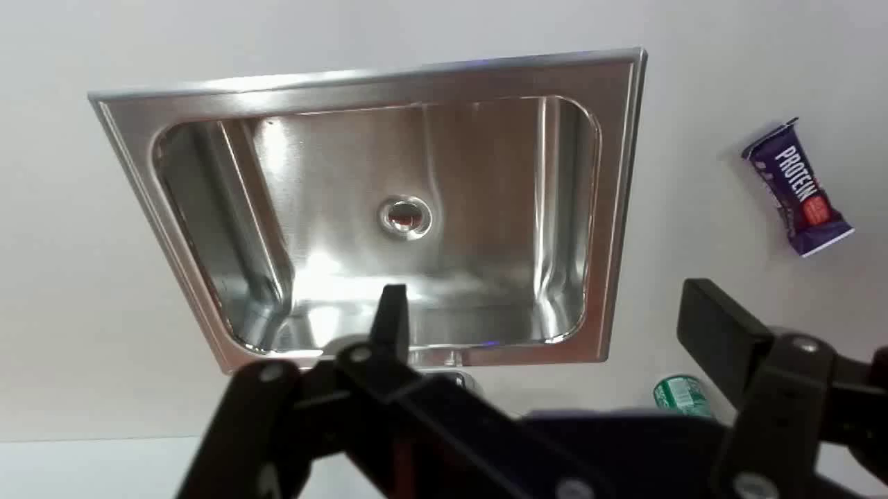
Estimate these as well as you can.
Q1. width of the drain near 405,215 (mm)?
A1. 66 millimetres

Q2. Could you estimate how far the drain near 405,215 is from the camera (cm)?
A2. 63.6 centimetres

